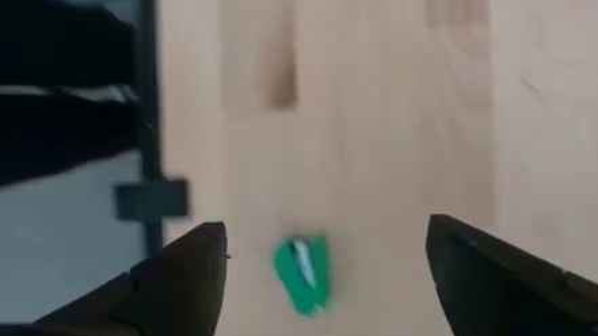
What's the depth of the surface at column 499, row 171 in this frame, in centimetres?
The camera is 19.2 cm from the surface at column 499, row 171.
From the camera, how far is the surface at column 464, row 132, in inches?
The camera is 7.8 in from the surface at column 464, row 132.
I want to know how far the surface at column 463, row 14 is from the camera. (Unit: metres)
0.196 m or so.
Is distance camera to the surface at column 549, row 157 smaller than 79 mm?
no
